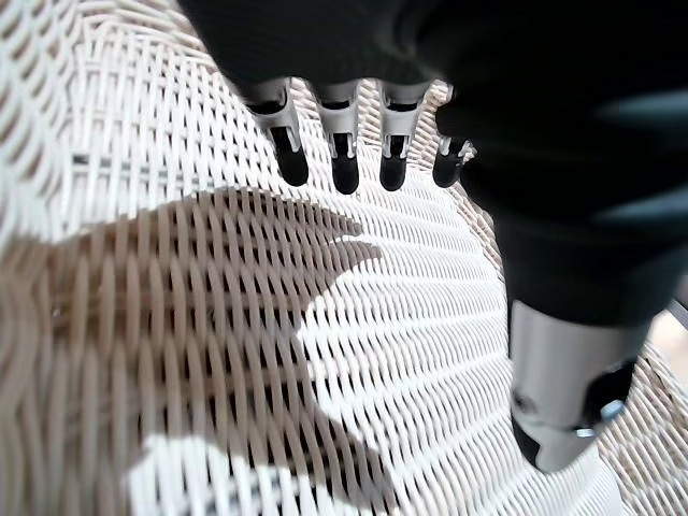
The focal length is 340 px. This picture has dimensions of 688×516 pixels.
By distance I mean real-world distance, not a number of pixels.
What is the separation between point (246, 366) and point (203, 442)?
0.024 meters

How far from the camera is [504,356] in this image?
8.40 inches

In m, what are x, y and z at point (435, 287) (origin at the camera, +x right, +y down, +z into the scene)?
(0.052, 0.006, 0.205)

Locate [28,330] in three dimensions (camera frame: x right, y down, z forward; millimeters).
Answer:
(-70, 11, 73)

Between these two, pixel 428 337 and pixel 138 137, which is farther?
pixel 428 337

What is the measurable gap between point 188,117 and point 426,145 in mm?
196

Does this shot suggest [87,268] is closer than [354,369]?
Yes

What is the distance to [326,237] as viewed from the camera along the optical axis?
164 mm

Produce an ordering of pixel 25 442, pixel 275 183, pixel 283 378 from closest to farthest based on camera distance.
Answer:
pixel 25 442
pixel 283 378
pixel 275 183

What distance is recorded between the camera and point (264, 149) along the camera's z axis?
6.64 inches

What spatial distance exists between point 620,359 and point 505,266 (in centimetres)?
2.5

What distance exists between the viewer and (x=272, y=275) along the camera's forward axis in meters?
0.129

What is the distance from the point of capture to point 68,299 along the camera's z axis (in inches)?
3.34

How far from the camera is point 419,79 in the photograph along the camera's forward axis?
76mm

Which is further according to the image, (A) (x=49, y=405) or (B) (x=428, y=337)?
(B) (x=428, y=337)

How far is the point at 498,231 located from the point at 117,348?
93 millimetres

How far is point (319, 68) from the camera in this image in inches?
2.89

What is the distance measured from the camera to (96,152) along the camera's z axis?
108 mm

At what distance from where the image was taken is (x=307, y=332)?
0.126 meters

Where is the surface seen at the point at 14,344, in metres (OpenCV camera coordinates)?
(-0.069, 0.014, 0.068)

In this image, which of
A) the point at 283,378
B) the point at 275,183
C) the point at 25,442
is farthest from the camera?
the point at 275,183

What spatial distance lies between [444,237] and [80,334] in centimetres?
22.2

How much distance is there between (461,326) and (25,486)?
187 mm
